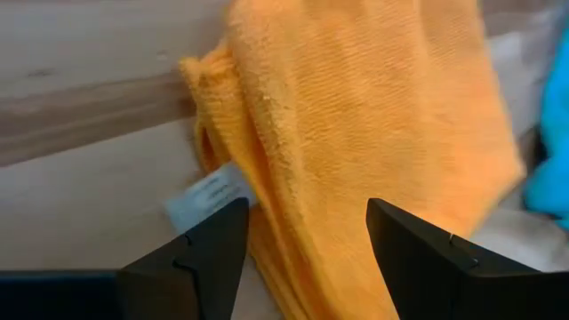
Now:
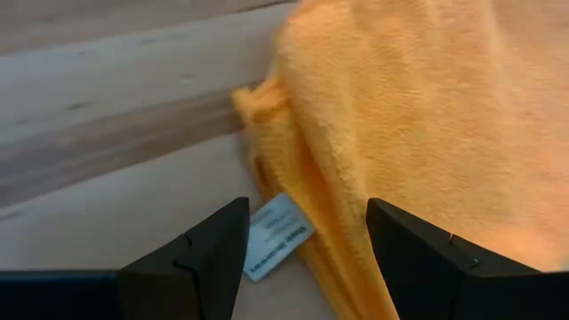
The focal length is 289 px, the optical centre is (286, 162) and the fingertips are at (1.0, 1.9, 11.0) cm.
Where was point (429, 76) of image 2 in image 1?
[365, 69]
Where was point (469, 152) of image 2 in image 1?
[395, 143]
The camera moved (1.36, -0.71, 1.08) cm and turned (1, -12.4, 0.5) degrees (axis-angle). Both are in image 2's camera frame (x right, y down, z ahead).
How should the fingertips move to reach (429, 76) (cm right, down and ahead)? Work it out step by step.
Match in image 1: (365, 69)
Lens distortion: small, but there's too little parallax to triangulate reliably
Depth ~ 13.4 cm
Right of the camera = (x - centre x) * depth / focal length = (429 - 286) * 13.4 / 289 = 6.6 cm
Down from the camera = (y - centre y) * depth / focal length = (76 - 162) * 13.4 / 289 = -4.0 cm
Offset = (right, down, depth) - fingertips = (6.6, -4.0, 13.4) - (1.0, 1.9, 11.0) = (5.6, -5.9, 2.4) cm
If I closed now, would that point be between the fingertips? no
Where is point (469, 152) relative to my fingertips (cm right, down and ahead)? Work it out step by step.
Match in image 1: (395, 143)
Lens distortion: small, but there's too little parallax to triangulate reliably
Depth ~ 13.9 cm
Right of the camera = (x - centre x) * depth / focal length = (469 - 286) * 13.9 / 289 = 8.8 cm
Down from the camera = (y - centre y) * depth / focal length = (152 - 162) * 13.9 / 289 = -0.5 cm
Offset = (right, down, depth) - fingertips = (8.8, -0.5, 13.9) - (1.0, 1.9, 11.0) = (7.8, -2.4, 2.9) cm
If I closed now, would that point be between the fingertips? no
